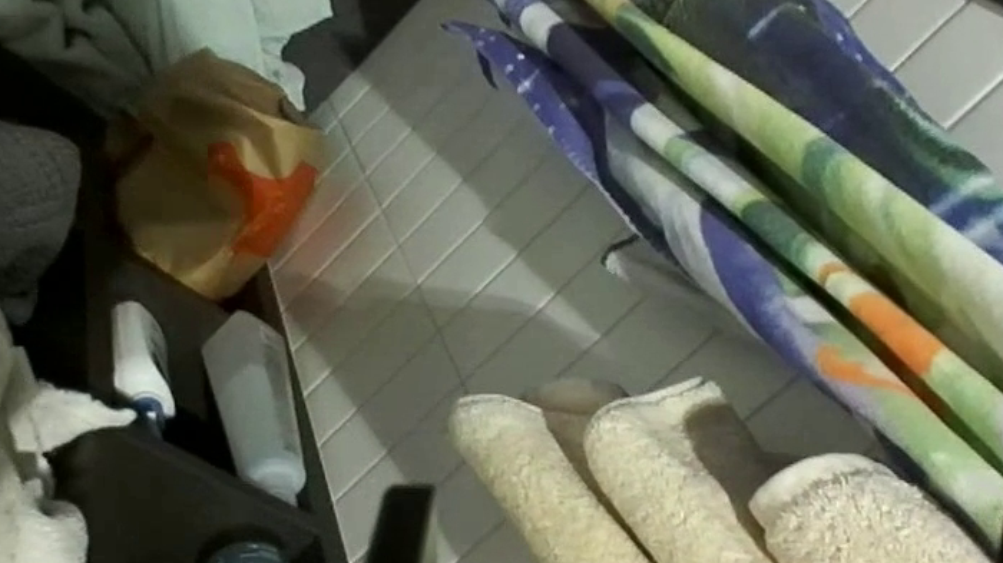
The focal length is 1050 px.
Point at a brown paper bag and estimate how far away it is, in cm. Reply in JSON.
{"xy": [214, 151], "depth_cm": 100.9}
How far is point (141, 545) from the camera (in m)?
0.80
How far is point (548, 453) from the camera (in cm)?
51.6
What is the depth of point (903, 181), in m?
0.48
